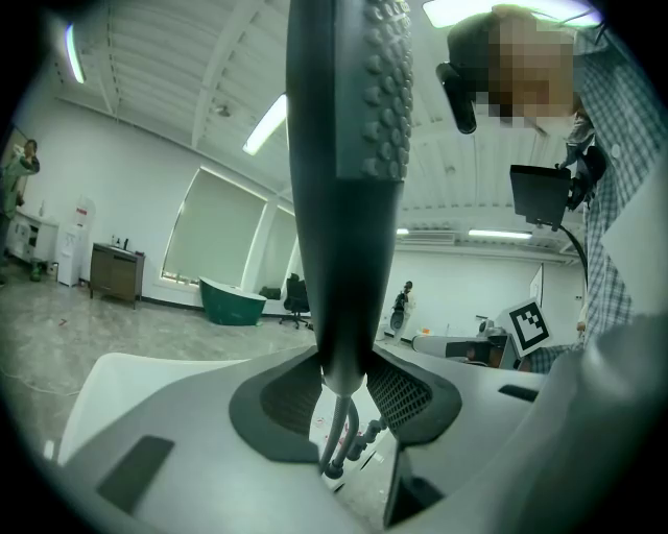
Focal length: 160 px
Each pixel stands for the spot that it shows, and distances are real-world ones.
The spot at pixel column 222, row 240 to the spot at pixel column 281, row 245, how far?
The spot at pixel column 281, row 245 lies at a distance from the spot at pixel column 222, row 240 of about 131 cm.

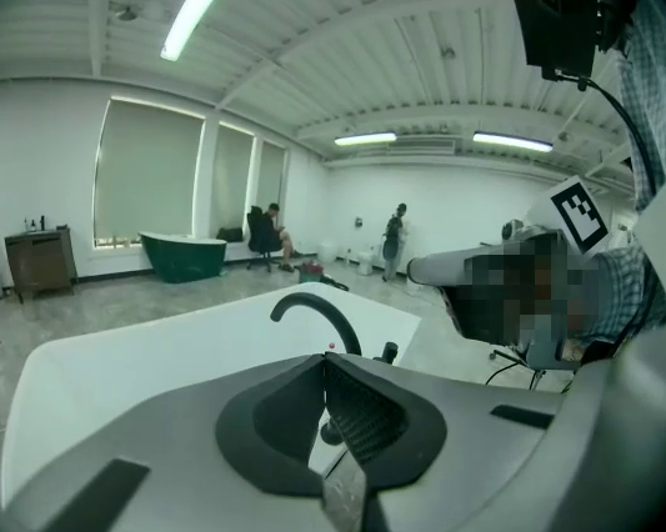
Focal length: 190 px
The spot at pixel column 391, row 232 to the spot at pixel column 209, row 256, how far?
The spot at pixel column 209, row 256 lies at a distance from the spot at pixel column 391, row 232 of about 323 cm.

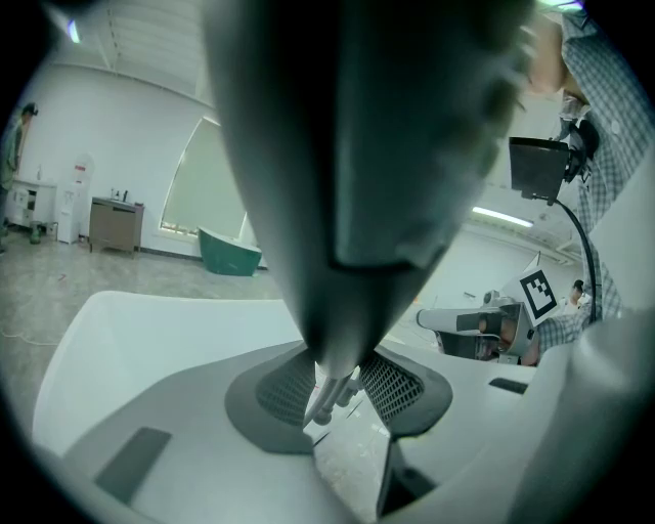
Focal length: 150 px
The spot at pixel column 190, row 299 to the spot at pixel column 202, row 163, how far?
The spot at pixel column 202, row 163 lies at a distance from the spot at pixel column 190, row 299 of about 284 cm.

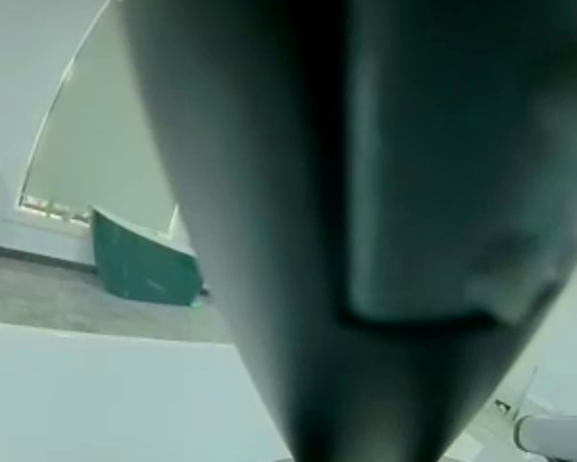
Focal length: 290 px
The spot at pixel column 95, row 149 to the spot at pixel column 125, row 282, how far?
The spot at pixel column 125, row 282 lies at a distance from the spot at pixel column 95, row 149 of about 131 cm.

